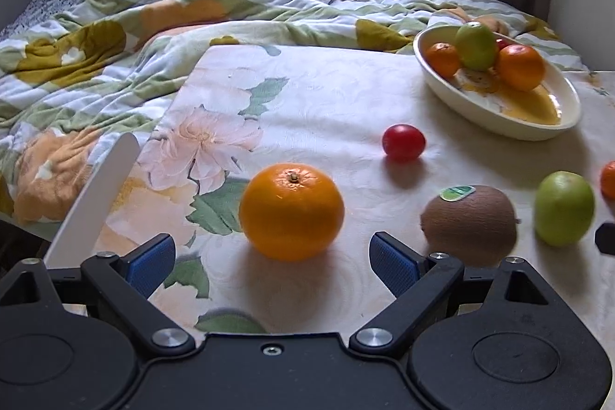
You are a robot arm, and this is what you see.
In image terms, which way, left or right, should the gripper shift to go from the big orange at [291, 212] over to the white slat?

left

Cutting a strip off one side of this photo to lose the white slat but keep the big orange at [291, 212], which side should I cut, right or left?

left

